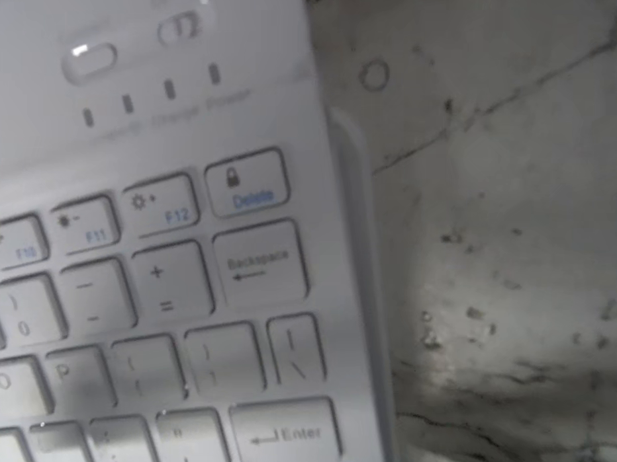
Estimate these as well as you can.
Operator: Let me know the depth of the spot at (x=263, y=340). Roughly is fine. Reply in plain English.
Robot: The spot at (x=263, y=340) appears at a camera distance of 8 centimetres.
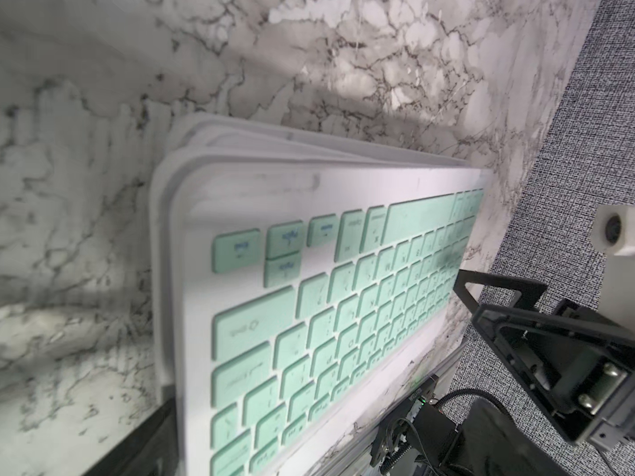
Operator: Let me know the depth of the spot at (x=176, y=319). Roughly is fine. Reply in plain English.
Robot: The spot at (x=176, y=319) appears at a camera distance of 8 centimetres.
